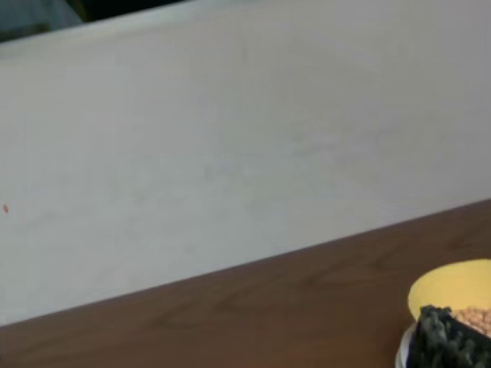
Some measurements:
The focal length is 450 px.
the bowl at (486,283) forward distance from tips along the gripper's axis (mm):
221
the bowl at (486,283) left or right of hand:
right
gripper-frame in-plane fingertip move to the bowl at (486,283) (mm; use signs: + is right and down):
[233, 163]
